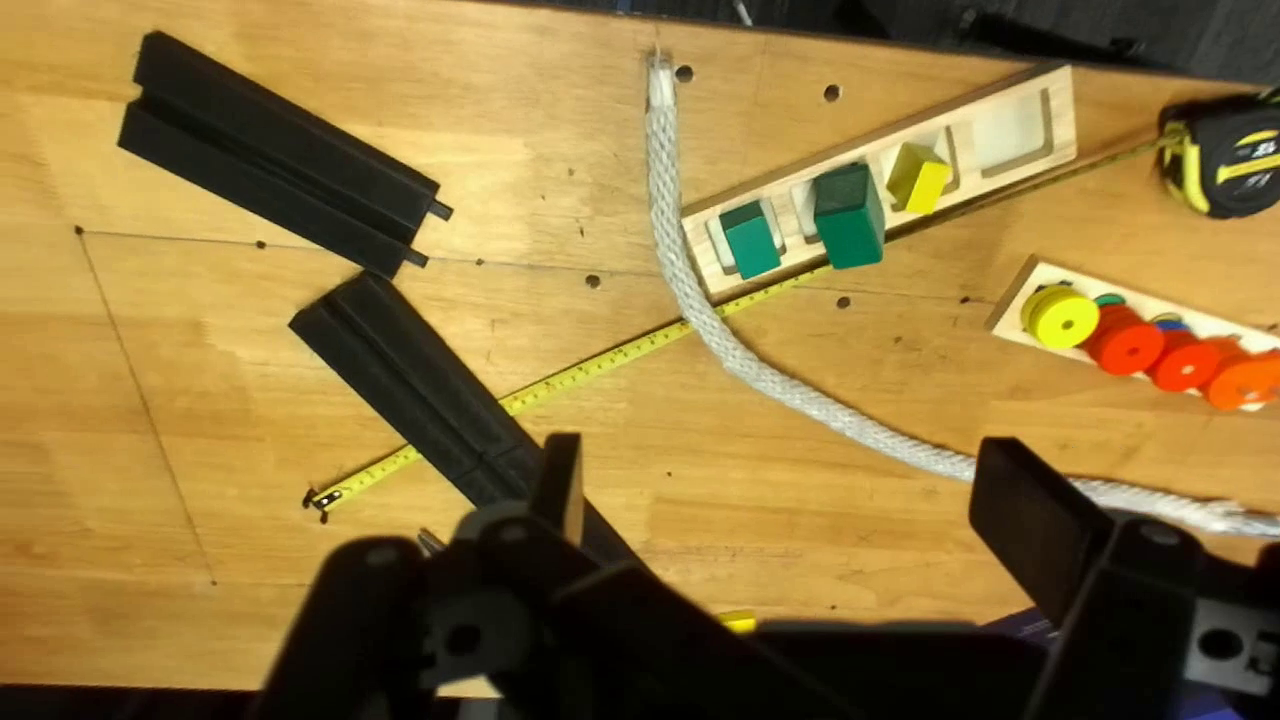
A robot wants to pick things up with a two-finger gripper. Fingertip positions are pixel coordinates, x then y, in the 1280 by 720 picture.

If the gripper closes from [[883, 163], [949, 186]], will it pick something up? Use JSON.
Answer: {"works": true}

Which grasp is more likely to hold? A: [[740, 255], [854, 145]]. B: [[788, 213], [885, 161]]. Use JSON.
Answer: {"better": "B", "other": "slips"}

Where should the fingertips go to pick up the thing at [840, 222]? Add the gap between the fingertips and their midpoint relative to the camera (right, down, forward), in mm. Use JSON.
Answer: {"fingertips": [[796, 236], [897, 188]], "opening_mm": 59, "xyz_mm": [111, -83, 406]}

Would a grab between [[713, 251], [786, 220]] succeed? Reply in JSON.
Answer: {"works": true}

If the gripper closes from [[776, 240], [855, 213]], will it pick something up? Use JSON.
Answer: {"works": false, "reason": "finger_hits_object"}

